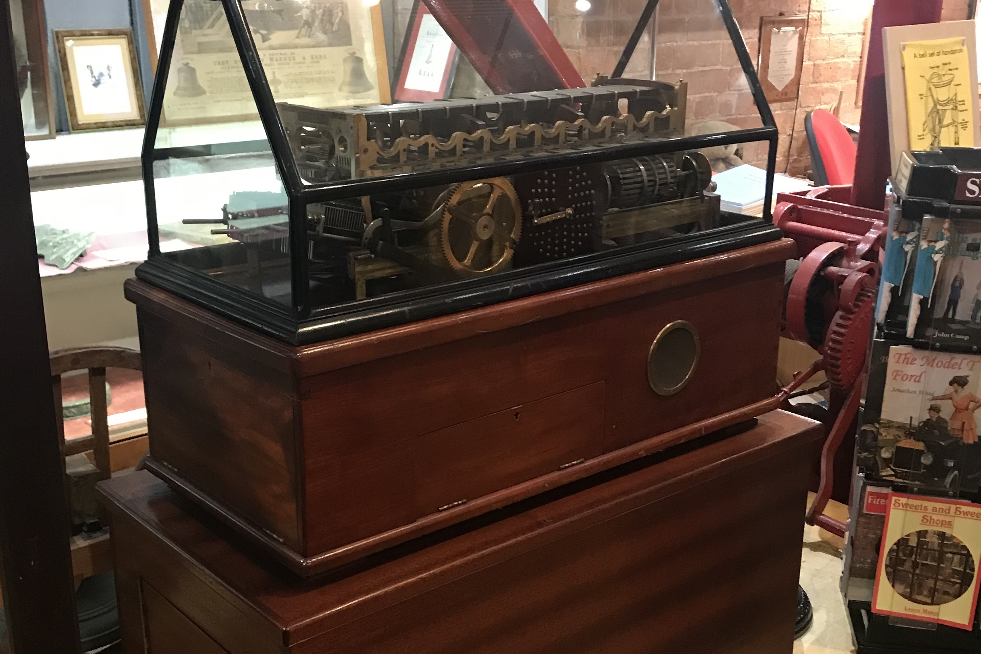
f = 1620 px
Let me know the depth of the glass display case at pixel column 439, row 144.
1958 millimetres
